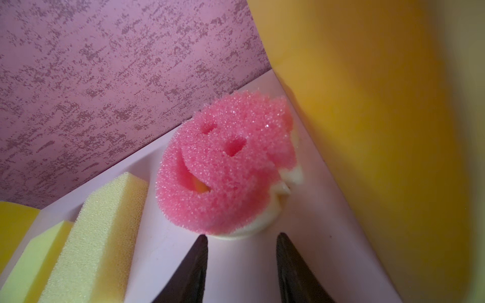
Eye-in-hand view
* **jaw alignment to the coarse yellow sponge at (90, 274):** 4 inches to the left / 2 inches down
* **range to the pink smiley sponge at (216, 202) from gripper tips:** 1 inch
